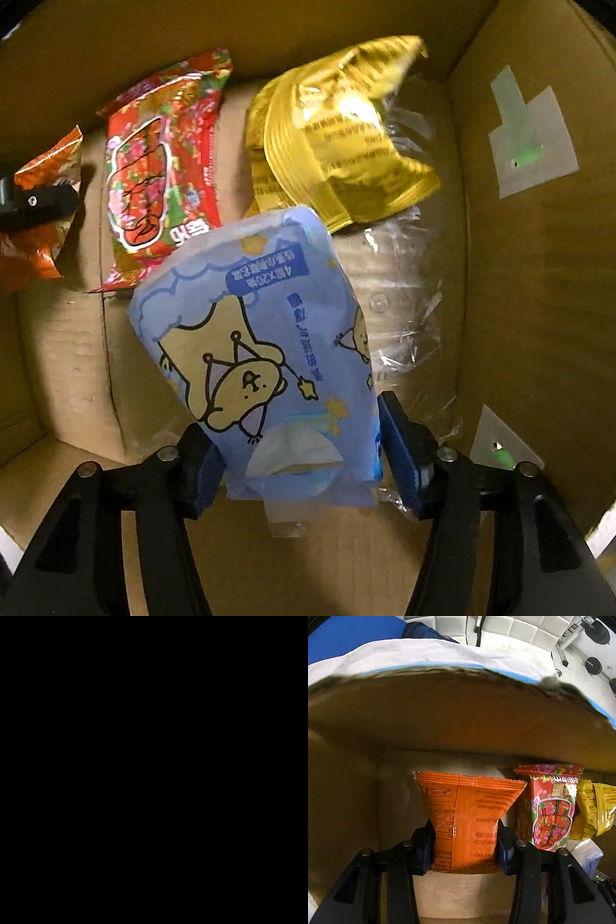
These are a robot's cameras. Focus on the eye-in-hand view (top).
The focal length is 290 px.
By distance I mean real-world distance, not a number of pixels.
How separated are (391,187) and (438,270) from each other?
0.057 meters

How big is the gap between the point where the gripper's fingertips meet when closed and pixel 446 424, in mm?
78

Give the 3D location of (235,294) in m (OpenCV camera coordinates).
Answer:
(-0.019, -0.003, 0.074)

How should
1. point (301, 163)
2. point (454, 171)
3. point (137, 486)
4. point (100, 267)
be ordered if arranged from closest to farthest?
point (137, 486) < point (301, 163) < point (454, 171) < point (100, 267)

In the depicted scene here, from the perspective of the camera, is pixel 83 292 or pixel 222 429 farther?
pixel 83 292

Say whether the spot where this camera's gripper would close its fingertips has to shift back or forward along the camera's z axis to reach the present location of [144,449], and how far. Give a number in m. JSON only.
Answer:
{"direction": "forward", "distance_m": 0.035}

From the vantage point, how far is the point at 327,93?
0.255 feet

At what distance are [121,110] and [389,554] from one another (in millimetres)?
266

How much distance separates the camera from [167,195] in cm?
10.8

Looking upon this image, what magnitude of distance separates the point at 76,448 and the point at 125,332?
0.132 metres

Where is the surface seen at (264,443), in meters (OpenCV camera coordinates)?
(-0.013, 0.041, 0.083)

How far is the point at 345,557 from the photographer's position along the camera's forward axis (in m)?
0.101

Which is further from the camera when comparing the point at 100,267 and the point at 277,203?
the point at 100,267

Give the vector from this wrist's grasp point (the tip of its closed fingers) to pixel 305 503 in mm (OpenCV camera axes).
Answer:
(-1, 27, -40)

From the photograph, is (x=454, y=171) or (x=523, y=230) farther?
(x=454, y=171)

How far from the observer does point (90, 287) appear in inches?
5.87

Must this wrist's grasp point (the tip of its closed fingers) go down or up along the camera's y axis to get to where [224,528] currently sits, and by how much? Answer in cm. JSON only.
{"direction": "down", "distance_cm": 7.4}

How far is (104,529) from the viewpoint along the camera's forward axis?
0.146 ft

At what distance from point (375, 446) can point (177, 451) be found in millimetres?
62

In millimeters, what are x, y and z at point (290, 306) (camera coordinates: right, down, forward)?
(-5, 0, 74)

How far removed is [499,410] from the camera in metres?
0.088

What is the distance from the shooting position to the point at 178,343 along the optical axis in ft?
0.248

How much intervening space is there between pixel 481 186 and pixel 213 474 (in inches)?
5.82

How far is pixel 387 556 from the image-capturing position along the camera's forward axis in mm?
99

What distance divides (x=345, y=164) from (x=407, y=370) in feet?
0.335

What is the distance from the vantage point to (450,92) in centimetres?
10.7

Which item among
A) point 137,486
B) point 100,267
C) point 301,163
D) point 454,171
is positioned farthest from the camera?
point 100,267
